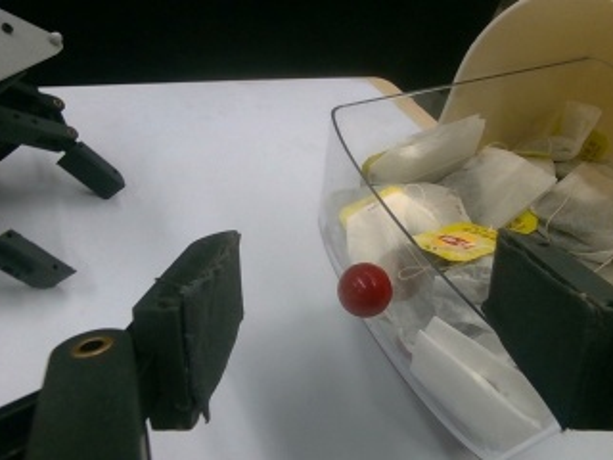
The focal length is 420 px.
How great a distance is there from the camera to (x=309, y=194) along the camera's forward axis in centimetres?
35.9

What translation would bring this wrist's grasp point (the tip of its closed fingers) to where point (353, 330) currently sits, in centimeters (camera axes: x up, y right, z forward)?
(-5.9, 1.6, 15.7)

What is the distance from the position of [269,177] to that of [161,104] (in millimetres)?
139

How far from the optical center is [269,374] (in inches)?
9.38

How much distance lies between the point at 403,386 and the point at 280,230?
0.467ft

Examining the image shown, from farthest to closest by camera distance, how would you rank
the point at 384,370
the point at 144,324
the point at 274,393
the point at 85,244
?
the point at 85,244, the point at 384,370, the point at 274,393, the point at 144,324

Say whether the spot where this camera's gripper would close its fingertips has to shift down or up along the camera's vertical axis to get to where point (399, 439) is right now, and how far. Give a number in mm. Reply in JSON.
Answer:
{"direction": "down", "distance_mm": 109}

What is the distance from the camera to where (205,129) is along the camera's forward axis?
0.394m

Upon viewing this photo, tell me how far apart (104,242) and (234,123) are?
0.183m

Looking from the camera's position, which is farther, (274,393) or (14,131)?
(14,131)

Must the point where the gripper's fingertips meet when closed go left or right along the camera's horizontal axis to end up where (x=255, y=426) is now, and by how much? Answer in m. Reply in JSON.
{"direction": "left", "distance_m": 0.041}

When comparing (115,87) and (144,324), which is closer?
(144,324)

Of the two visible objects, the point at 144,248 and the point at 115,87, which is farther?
the point at 115,87

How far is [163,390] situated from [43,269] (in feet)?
0.658

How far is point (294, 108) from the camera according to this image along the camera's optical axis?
1.502 ft

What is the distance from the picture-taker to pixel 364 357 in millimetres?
257

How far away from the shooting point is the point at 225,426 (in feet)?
0.705

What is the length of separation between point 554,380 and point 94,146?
0.362 m

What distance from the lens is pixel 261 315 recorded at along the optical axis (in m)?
0.265

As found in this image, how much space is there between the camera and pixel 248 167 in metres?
0.368

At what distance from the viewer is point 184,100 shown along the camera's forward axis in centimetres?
42.2

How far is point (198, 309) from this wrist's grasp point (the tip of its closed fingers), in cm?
5.2

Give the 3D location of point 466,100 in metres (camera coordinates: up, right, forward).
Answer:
(0.060, 0.074, 0.189)

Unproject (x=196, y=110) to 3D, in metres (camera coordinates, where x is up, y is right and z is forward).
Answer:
(0.118, -0.108, 0.415)

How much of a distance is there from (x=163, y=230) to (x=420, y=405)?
205 mm

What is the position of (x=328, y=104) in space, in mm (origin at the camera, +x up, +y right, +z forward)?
(145, 26, 480)

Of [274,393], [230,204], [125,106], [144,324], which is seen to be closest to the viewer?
[144,324]
